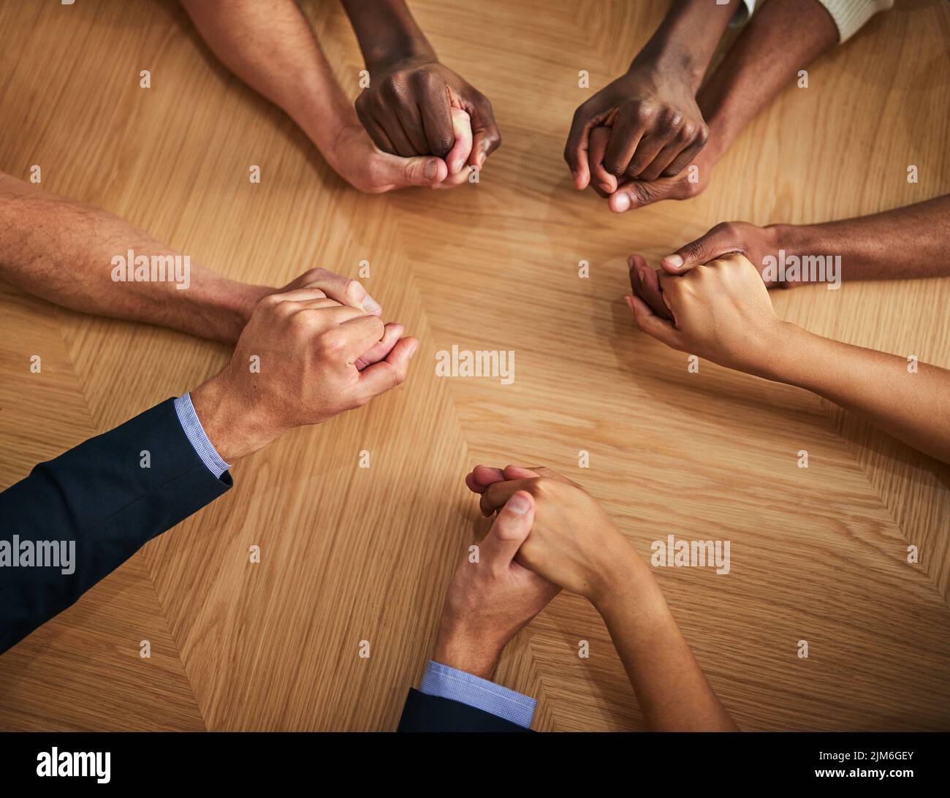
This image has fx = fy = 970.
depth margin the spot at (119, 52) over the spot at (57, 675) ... 14.2cm.
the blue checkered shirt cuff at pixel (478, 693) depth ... 74.5cm.
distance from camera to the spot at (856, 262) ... 82.5cm.
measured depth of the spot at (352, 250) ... 85.2cm.
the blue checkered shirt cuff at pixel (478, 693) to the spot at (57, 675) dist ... 33.3cm.
